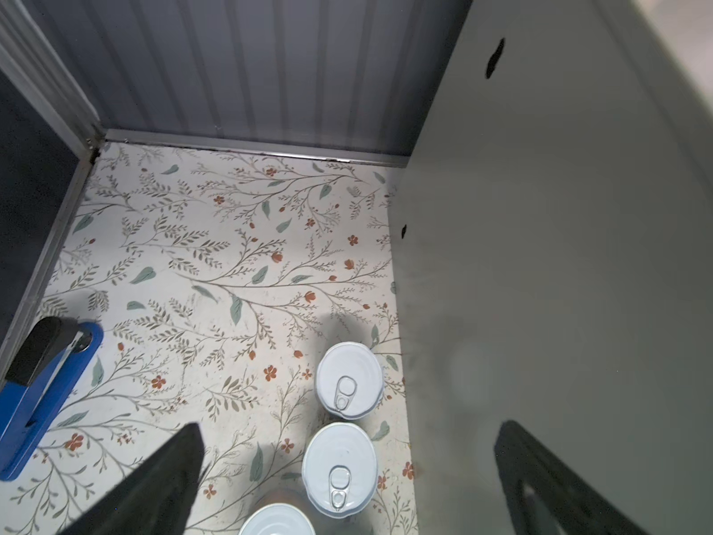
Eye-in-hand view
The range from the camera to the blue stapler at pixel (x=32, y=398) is 29.3 cm.
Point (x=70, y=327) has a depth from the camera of 31.3 cm.
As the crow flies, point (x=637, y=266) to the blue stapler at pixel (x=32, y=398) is 48.5 cm.
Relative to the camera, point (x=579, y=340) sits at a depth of 14.5 cm.
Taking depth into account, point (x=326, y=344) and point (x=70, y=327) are 28.2 cm apart.
